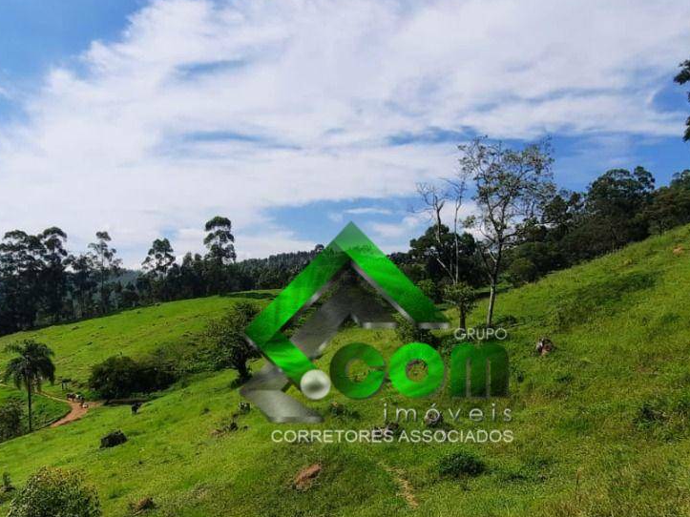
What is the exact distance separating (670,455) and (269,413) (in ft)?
65.4

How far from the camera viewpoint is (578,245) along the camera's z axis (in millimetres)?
65311

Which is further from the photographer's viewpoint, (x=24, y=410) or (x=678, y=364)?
(x=24, y=410)

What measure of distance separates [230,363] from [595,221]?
52.5 m

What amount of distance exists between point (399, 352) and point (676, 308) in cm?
1224

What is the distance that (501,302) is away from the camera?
3263 cm

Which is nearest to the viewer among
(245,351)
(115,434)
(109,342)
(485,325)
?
(485,325)

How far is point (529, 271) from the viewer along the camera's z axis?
5425 centimetres

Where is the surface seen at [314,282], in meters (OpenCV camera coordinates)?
(-1.67, 1.51, 26.62)

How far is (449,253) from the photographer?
5302 cm

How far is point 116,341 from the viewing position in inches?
2686

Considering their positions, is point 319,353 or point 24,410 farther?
point 24,410

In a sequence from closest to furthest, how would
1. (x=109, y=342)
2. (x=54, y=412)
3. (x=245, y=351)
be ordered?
(x=245, y=351) < (x=54, y=412) < (x=109, y=342)

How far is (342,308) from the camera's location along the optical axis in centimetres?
3245

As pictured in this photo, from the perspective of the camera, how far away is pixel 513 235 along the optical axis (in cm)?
2847

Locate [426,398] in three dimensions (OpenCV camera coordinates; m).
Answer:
(3.58, 6.38, 21.78)

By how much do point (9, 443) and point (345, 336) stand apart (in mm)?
32521

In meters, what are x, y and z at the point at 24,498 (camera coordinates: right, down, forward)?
(-8.95, 6.77, 13.23)

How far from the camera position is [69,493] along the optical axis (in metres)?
13.7

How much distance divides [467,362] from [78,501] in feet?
52.8

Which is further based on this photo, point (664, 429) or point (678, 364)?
point (678, 364)

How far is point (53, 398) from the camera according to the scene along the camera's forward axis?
2173 inches

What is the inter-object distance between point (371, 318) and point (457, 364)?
10.2 meters
